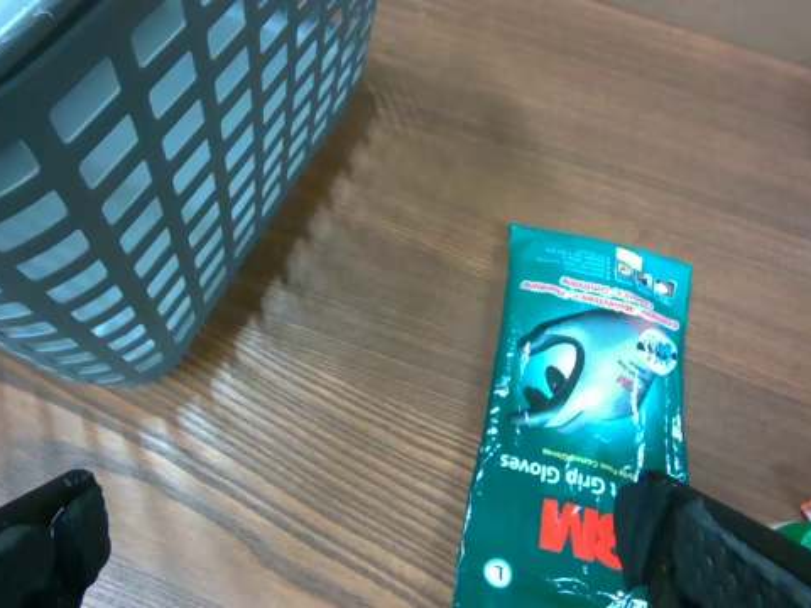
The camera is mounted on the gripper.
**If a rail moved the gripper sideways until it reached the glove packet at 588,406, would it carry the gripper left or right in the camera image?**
right

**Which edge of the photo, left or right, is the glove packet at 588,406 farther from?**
left

